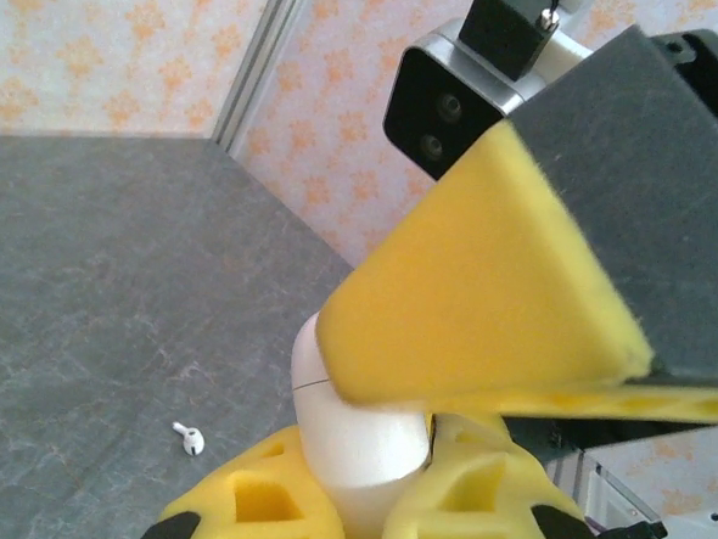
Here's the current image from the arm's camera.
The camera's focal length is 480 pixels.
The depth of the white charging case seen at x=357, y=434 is 0.07 meters.
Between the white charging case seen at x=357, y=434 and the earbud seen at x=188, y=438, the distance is 0.35 meters.
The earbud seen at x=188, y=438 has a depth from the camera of 0.37 meters.
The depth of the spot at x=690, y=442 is 0.62 meters.
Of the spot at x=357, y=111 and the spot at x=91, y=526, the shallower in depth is the spot at x=91, y=526.
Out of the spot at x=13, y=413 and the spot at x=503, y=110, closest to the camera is the spot at x=503, y=110.
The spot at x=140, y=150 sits 0.68 meters from the camera.
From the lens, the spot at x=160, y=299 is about 0.48 meters away.
